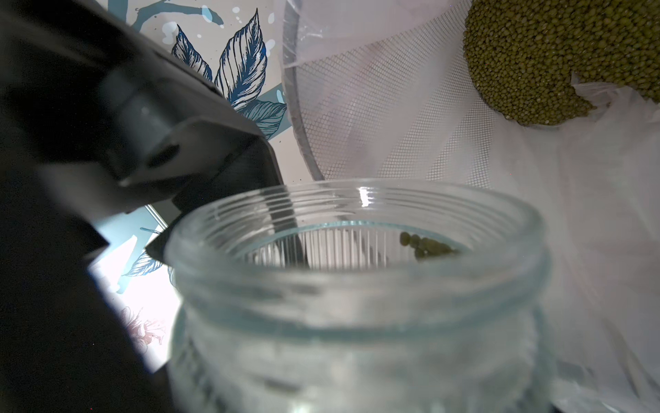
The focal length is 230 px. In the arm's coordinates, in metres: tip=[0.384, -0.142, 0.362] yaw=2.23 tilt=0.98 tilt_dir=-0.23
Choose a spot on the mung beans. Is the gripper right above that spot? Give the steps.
Mung beans: at (557, 54)
Where the gripper would land: (594, 52)
Gap right in the picture: about -0.022 m
Gap up in the picture: about -0.009 m
Picture right, in the arm's axes = (cos(yaw), sin(yaw)) = (cos(2.23), sin(2.23)) = (-0.612, 0.790)
Picture up, in the arm's axes = (-sin(yaw), cos(yaw)) = (-0.790, -0.612)
Move = gap right * picture right + gap up * picture up = -0.022 * (-0.612, 0.790) + (-0.009) * (-0.790, -0.612) = (0.021, -0.012) m
Goal = tip + move = (0.384, -0.142) + (0.021, -0.012) = (0.405, -0.154) m
Length of the move = sqrt(0.021^2 + (-0.012)^2) = 0.024 m
Lined up (within 0.02 m)? 0.024 >= 0.02, so no
